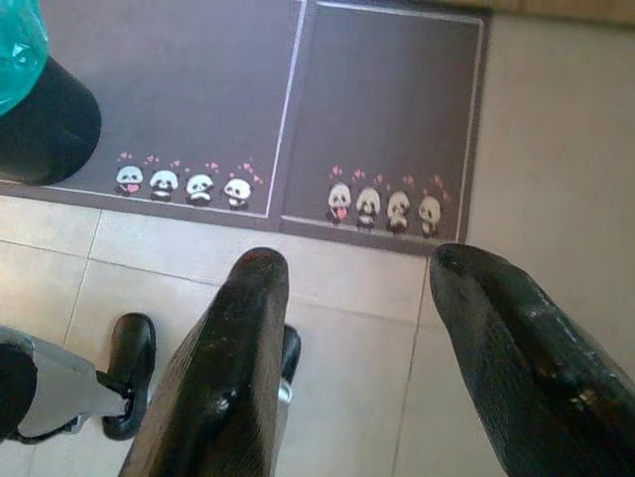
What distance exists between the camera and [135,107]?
0.71 meters

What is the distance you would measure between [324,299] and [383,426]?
211mm

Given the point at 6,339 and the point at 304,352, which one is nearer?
the point at 6,339

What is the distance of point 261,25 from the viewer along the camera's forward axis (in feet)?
2.35

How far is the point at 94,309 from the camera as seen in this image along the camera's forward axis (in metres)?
0.66

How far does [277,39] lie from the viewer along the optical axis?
2.326ft

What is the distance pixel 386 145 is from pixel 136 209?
43.8cm

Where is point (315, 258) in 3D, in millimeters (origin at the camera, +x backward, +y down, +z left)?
(-652, 38, 3)

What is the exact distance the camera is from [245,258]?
3.56 inches

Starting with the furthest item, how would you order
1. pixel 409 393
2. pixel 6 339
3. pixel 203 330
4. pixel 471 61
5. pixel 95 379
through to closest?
pixel 471 61
pixel 409 393
pixel 95 379
pixel 6 339
pixel 203 330

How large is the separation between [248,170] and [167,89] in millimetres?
215

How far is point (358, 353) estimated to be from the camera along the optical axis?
62.7cm

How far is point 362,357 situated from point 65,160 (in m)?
0.58

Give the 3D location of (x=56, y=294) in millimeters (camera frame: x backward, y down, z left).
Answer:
(-672, 99, 439)

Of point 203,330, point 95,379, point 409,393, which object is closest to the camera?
point 203,330

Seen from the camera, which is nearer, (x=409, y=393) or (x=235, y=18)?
(x=409, y=393)

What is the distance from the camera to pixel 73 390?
416mm

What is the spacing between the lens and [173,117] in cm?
70.1

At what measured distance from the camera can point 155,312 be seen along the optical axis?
65.5cm

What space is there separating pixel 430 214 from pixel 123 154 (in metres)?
0.54

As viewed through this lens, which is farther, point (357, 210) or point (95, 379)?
point (357, 210)

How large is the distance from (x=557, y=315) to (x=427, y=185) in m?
0.62

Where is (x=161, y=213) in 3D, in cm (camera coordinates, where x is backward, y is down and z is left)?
(-67.8, -3.8, 26.4)
